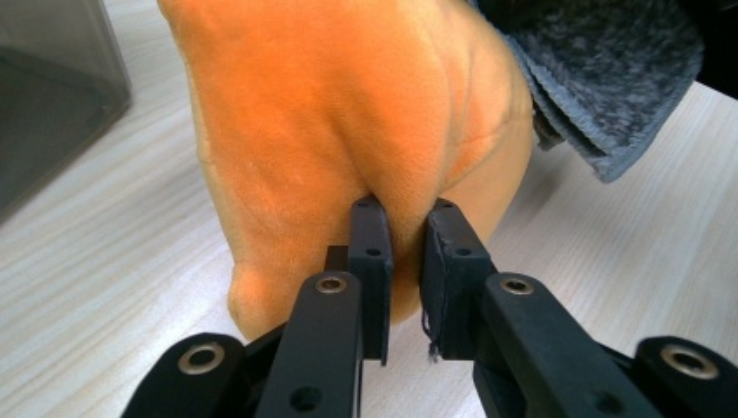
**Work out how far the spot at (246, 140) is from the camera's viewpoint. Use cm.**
approx. 9.7 cm

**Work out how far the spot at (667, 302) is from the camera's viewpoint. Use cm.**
approx. 17.7 cm

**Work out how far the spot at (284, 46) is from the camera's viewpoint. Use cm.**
approx. 9.0 cm

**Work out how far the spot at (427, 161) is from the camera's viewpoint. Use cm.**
approx. 9.1 cm

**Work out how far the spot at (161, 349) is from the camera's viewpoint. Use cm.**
approx. 14.5 cm

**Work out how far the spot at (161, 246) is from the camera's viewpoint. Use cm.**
approx. 17.0 cm

